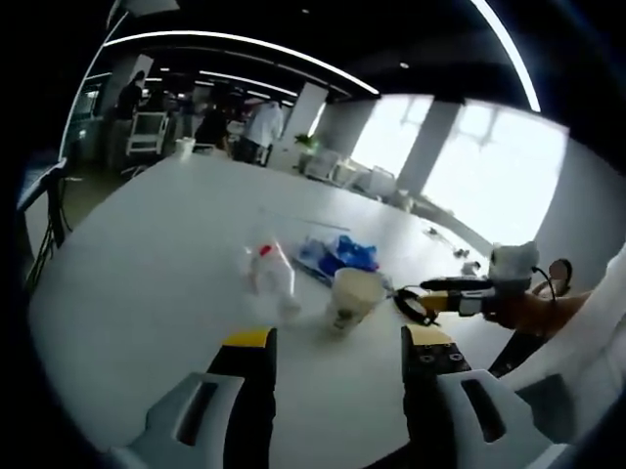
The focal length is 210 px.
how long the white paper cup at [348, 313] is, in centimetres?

9.0 centimetres.

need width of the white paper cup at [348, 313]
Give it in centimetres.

5.7 centimetres.

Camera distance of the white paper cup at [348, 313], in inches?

10.2 inches.

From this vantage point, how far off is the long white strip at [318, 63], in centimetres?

294.0 centimetres.

